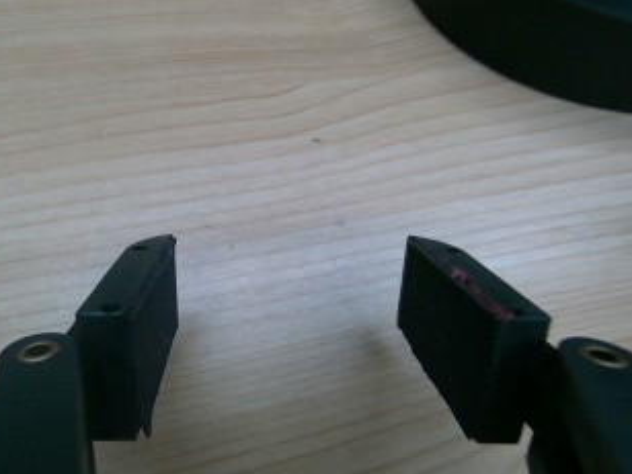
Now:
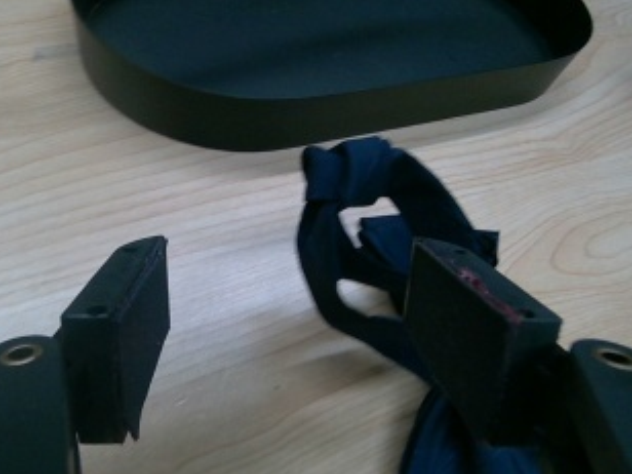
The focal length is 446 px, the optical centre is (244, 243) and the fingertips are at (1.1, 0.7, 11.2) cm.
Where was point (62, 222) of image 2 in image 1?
[434, 182]
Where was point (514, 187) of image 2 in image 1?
out of view
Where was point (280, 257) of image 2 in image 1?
out of view
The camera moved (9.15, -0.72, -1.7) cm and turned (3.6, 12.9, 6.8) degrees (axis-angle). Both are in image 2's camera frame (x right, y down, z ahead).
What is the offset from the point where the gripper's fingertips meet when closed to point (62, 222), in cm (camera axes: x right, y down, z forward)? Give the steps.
Match in image 1: (434, 182)
Lens distortion: small
Without the rotation = (434, 182) rotated by (-3.6, -12.9, -6.8) degrees = (317, 199)
Parallax in x = 317 - 62 = 255 px
Pixels from centre = 317 - 244 = 73 px
Depth = (focal length * move right - pixels from centre * move ahead) / parallax = (446 * 9.15 - 73 * (-1.7)) / 255 = (4080.9 - (-124.1)) / 255 = 4205 / 255 = 16.5 cm
Right of the camera = (x - centre x) * depth / focal length = (62 - 244) * 16.5 / 446 = -6.7 cm
Down from the camera = (y - centre y) * depth / focal length = (222 - 243) * 16.5 / 446 = -0.8 cm
From the fingertips = (right, down, depth) - fingertips = (-6.7, -0.8, 16.5) - (1.1, 0.7, 11.2) = (-7.8, -1.5, 5.3) cm
Between the fingers? no
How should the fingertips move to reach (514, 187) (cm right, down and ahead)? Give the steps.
Match in image 1: out of view, so can't triangulate
Depth by eye: about 21.1 cm
Right of the camera = (x - centre x) * depth / focal length = (514 - 244) * 21.1 / 446 = 12.8 cm
Down from the camera = (y - centre y) * depth / focal length = (187 - 243) * 21.1 / 446 = -2.6 cm
From the fingertips = (right, down, depth) - fingertips = (12.8, -2.6, 21.1) - (1.1, 0.7, 11.2) = (11.7, -3.3, 9.9) cm
Between the fingers? no
